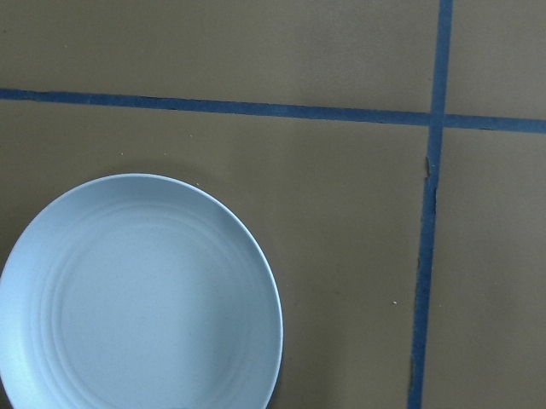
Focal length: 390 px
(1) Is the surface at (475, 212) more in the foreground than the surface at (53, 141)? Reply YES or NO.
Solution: YES
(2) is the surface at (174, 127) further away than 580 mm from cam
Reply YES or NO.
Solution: NO
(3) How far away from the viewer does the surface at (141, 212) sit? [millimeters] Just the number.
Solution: 316
